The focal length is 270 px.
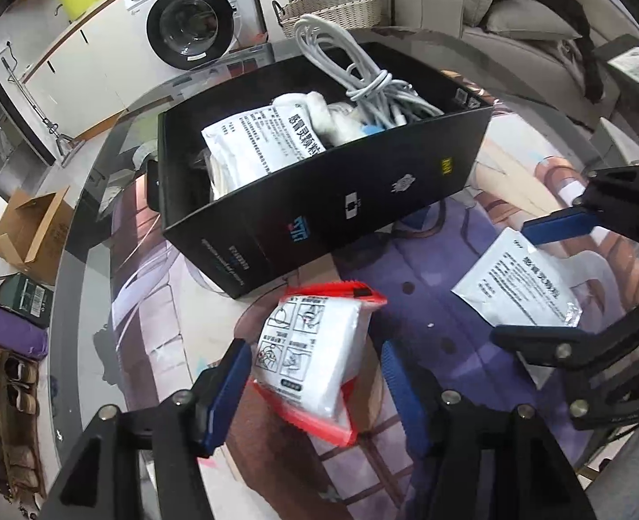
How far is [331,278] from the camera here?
0.496 feet

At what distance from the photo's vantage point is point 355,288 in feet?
0.408

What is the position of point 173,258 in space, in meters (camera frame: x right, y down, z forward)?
(-0.101, -0.002, 0.171)

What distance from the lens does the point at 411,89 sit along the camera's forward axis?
13.6cm

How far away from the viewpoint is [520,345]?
4.05 inches

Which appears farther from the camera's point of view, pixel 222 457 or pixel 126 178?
pixel 126 178

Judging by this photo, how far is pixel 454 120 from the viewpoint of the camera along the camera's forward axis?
108 millimetres

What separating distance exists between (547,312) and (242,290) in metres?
0.186

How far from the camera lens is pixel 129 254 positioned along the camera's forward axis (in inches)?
7.08

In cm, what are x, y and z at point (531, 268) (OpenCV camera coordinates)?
(13.7, 0.4, 13.7)

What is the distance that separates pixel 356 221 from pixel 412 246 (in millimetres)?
39

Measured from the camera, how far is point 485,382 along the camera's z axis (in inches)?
4.46

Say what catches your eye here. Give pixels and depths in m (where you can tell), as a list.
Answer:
- cardboard box (29,230)
- black box (361,200): 0.130 m
- sofa (506,52)
- white sachet (264,136): 0.133 m
- round glass table (79,261)
- white cloth (330,115): 0.146 m

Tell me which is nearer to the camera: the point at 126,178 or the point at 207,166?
the point at 207,166

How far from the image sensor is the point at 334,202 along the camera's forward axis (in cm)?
12.2

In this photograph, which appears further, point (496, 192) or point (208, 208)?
point (496, 192)

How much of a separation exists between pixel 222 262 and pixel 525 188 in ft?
0.731

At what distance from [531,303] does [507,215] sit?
2.57 inches
